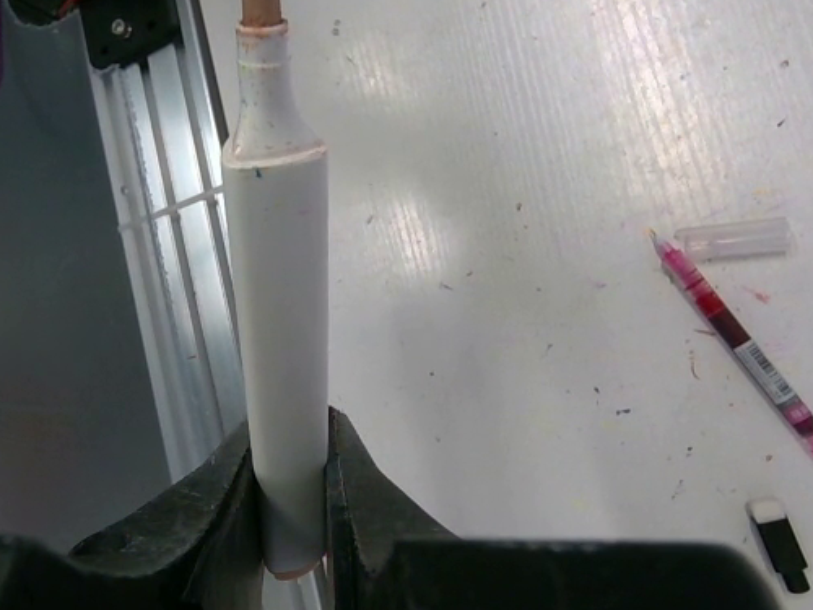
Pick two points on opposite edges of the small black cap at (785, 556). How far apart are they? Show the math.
True size ≈ 4.2 cm
Endpoints: (760, 500), (802, 592)
Size in the image = √((802 − 760)² + (592 − 500)²) = 101 px
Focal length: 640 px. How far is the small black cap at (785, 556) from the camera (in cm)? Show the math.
Distance from the camera = focal length × true size / size in the image = 640 × 4.2 / 101 = 26.6 cm
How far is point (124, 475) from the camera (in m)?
0.444
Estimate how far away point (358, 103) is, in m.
0.364
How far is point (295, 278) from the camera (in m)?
0.081
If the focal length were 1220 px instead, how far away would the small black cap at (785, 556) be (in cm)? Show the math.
Distance from the camera = focal length × true size / size in the image = 1220 × 4.2 / 101 = 50.7 cm
